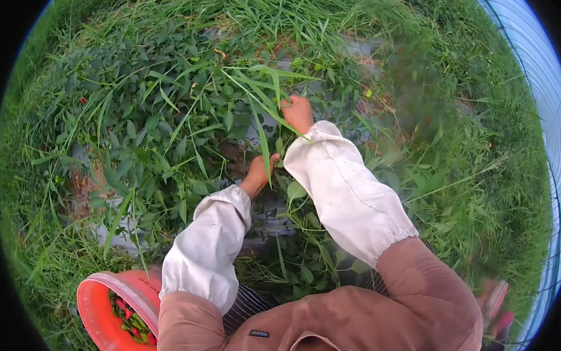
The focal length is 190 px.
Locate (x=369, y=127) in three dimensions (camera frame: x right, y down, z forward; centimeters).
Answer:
(27.4, -15.0, 54.0)

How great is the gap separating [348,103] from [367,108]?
117 millimetres

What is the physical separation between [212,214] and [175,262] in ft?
0.37

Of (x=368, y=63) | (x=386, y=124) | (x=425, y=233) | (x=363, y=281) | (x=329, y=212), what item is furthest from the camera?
(x=368, y=63)

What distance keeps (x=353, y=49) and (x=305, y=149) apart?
2.151 ft

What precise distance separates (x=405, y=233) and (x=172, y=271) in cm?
35.0

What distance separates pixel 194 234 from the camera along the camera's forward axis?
11.68 inches

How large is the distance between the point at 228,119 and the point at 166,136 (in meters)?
0.15

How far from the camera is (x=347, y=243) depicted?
28.3 cm

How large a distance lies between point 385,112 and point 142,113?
80.9 cm

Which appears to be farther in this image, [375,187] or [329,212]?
[329,212]

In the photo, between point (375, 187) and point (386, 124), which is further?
point (386, 124)

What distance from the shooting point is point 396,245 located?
0.715 feet

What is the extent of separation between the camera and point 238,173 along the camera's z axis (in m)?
0.58

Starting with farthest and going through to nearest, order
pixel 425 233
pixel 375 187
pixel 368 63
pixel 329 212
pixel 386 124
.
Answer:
pixel 368 63
pixel 386 124
pixel 425 233
pixel 329 212
pixel 375 187

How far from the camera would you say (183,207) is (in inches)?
13.75

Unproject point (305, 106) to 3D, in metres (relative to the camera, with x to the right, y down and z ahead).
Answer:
(0.057, -0.161, 0.429)

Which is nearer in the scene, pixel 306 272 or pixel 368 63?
pixel 306 272

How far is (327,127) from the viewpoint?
39.1cm

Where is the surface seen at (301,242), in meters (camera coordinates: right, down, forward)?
(0.061, 0.195, 0.535)

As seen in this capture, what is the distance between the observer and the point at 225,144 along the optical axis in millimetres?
600

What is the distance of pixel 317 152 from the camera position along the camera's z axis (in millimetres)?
372

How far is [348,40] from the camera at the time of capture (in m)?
0.69
